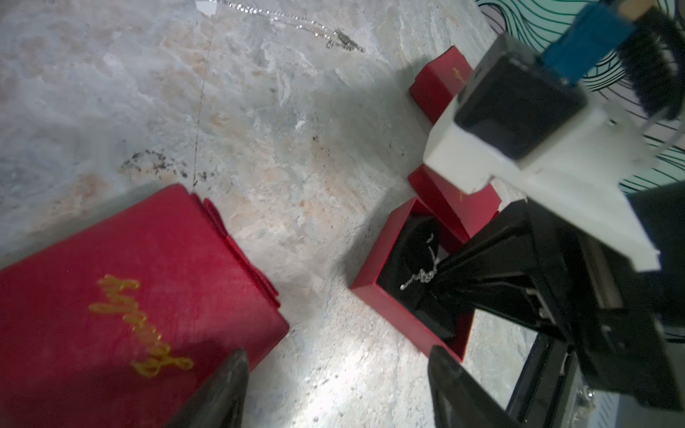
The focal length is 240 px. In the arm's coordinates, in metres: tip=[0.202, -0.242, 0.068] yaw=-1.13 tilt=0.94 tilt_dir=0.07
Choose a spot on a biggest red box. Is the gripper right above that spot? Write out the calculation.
Biggest red box: at (129, 308)
Spot straight below the gripper: (293, 343)
Offset right in the picture ~ -0.076 m
Offset up in the picture ~ 0.016 m
Picture right, in the arm's axes = (cos(yaw), sin(yaw)) = (cos(-1.13), sin(-1.13)) = (0.427, -0.904)
Picture up, in the arm's axes = (-sin(yaw), cos(yaw)) = (0.904, 0.427)
Move = offset right * picture right + offset up * picture up = -0.076 * (0.427, -0.904) + 0.016 * (0.904, 0.427) = (-0.018, 0.076) m
Goal = tip + move = (0.202, -0.242) + (-0.018, 0.076) = (0.184, -0.166) m
Distance to move = sqrt((-0.018)**2 + 0.076**2) = 0.078 m
Lined up (within 0.02 m)? 0.078 >= 0.02, so no
